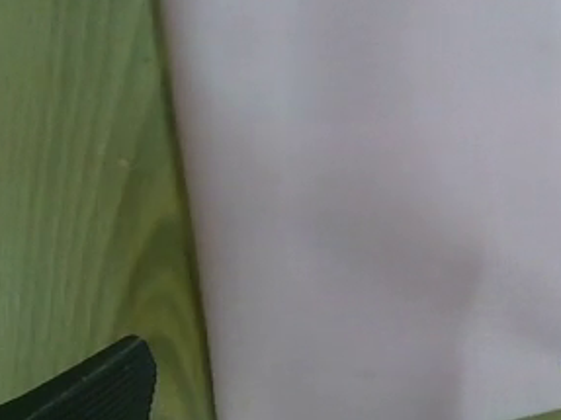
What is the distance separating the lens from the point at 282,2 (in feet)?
0.652

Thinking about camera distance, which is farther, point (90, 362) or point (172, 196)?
point (172, 196)

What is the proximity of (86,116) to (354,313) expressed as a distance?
84 millimetres

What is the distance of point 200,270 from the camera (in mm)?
201

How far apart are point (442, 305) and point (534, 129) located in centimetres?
5.5

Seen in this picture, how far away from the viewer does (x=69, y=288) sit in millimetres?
197

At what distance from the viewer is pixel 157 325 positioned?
20.0 centimetres

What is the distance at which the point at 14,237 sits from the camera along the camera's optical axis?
195mm

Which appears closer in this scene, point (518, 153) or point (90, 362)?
point (90, 362)

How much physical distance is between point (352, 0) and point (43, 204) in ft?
0.304

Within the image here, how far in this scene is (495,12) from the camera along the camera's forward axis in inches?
8.12

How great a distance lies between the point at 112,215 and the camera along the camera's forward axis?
19.8 centimetres

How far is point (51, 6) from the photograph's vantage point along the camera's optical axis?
0.194 meters

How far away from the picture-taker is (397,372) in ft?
0.676

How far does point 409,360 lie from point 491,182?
0.054 meters

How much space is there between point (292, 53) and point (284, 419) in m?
0.094

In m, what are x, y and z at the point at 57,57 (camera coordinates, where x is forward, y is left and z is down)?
(0.195, 0.053, -0.036)

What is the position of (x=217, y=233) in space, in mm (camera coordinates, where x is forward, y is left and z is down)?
(198, 15, 6)

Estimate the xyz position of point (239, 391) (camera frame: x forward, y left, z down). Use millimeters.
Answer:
(199, 10, 47)

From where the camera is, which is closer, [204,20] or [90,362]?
[90,362]
